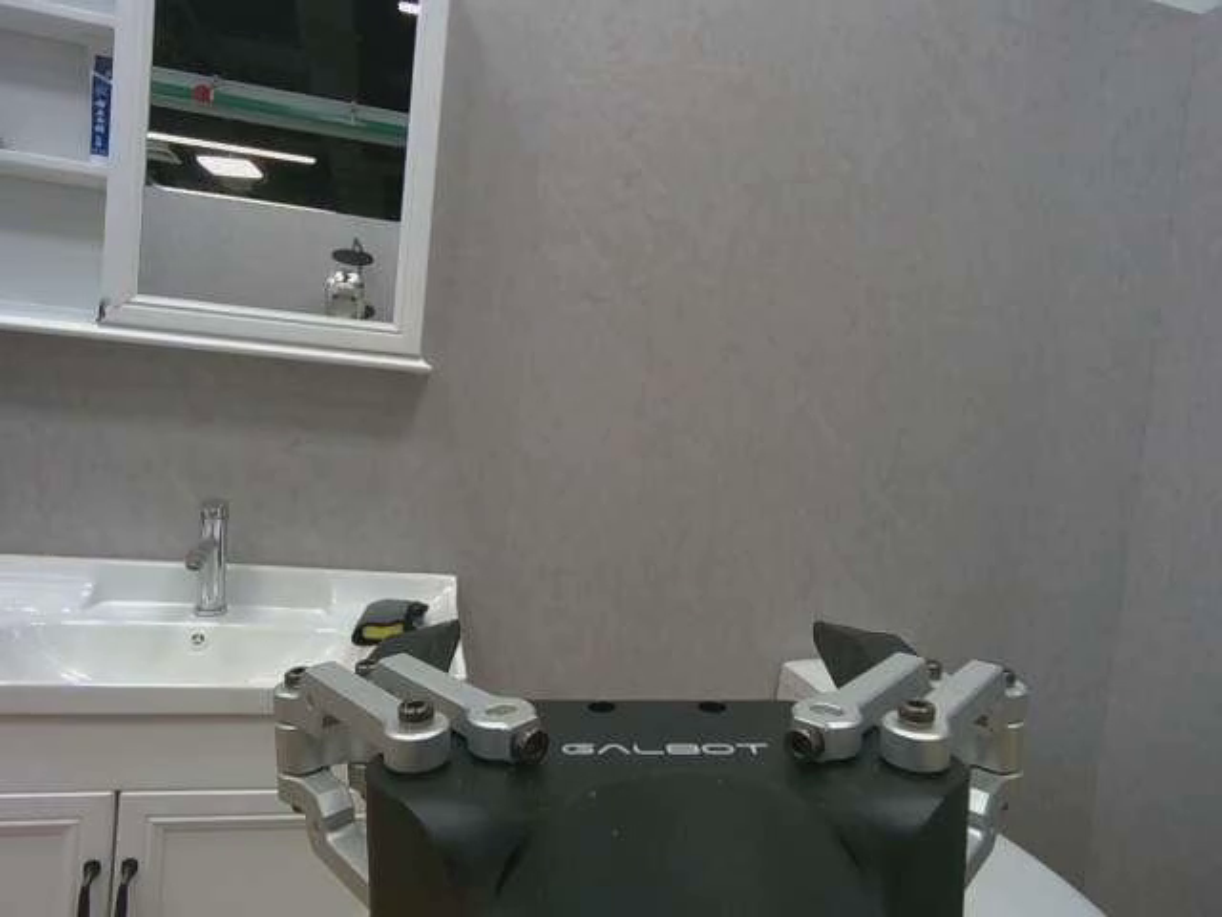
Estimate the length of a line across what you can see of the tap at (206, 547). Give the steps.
Actual span ≈ 19.4 cm
Endpoints: (205, 616), (207, 499)
Apparent span = √((207 - 205)² + (616 - 499)²) = 117 px
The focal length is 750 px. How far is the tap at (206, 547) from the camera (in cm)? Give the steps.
Distance = focal length × actual span / apparent span = 750 × 19.4 / 117 = 124.4 cm
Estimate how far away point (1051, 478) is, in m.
1.610
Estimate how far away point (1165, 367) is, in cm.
161.6
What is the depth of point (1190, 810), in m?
1.582
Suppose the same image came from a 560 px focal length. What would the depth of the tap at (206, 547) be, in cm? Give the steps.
Distance = focal length × actual span / apparent span = 560 × 19.4 / 117 = 92.9 cm
